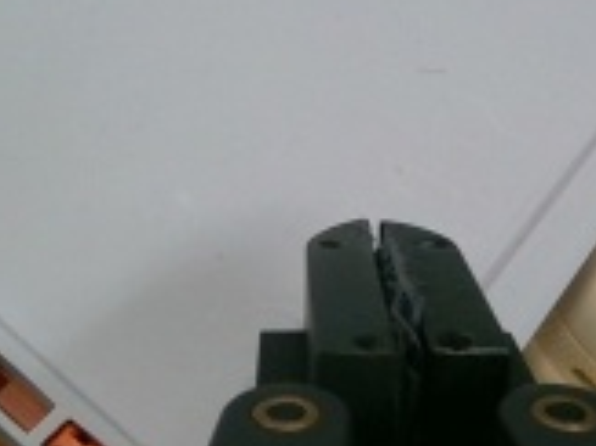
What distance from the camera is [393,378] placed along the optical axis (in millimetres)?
74

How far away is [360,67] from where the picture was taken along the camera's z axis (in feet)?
0.437

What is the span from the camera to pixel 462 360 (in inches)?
2.93

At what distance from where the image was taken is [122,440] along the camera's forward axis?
0.318 feet

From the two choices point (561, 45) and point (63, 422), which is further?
point (561, 45)

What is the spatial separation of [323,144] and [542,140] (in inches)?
1.48

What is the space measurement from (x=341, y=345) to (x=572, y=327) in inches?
7.80

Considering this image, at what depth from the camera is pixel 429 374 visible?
2.97 inches

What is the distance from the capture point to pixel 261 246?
0.115 meters

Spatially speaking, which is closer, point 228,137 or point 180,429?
point 180,429

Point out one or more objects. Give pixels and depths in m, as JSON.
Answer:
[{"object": "white lid", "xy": [162, 60], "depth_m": 0.126}]

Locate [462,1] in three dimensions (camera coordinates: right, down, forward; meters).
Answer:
(0.029, -0.039, 0.144)

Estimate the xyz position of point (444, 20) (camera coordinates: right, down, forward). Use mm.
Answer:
(25, -35, 141)

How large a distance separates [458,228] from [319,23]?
0.138 ft

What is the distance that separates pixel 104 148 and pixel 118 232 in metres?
0.014

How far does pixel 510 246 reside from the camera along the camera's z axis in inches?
4.82

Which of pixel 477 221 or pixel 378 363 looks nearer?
pixel 378 363

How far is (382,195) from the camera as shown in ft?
0.403
